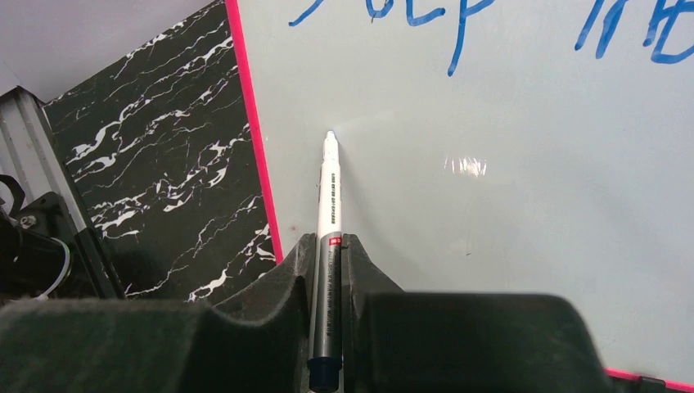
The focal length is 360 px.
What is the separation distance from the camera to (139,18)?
50.7 cm

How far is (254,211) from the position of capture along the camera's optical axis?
35.6cm

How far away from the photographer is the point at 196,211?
1.199 feet

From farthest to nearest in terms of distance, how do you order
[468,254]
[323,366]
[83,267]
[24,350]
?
[83,267], [468,254], [323,366], [24,350]

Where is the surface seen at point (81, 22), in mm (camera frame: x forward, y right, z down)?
(481, -365, -244)

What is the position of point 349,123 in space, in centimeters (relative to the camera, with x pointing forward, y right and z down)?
(18.9, 0.1, -4.1)

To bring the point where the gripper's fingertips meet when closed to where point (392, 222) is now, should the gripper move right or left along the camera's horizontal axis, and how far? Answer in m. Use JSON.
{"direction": "right", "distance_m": 0.035}

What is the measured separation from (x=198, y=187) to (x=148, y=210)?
0.190ft

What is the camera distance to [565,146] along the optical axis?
0.546 feet

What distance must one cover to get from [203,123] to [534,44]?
36.8 cm

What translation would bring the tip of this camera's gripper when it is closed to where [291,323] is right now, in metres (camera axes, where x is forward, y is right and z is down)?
(-0.071, -0.005, 0.010)

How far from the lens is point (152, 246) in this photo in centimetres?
35.5

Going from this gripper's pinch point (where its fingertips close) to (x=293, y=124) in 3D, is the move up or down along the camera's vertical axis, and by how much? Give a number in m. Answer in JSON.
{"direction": "up", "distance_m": 0.060}

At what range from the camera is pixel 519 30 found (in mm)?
149

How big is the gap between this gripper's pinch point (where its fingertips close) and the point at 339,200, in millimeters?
19

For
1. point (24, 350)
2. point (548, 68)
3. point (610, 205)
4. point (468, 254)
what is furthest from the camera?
point (468, 254)

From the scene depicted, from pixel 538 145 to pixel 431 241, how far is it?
0.078 meters

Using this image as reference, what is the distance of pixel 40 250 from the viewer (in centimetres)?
31.8

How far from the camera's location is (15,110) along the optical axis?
0.481 m

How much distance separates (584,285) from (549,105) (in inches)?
4.28

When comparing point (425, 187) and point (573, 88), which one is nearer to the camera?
point (573, 88)

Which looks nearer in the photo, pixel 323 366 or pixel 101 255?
pixel 323 366

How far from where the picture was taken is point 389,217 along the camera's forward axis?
0.694 ft

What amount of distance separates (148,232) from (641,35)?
404mm

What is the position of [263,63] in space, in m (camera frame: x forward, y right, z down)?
(0.185, -0.044, -0.072)

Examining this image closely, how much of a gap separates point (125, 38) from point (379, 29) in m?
0.505

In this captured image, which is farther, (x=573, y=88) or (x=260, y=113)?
(x=260, y=113)
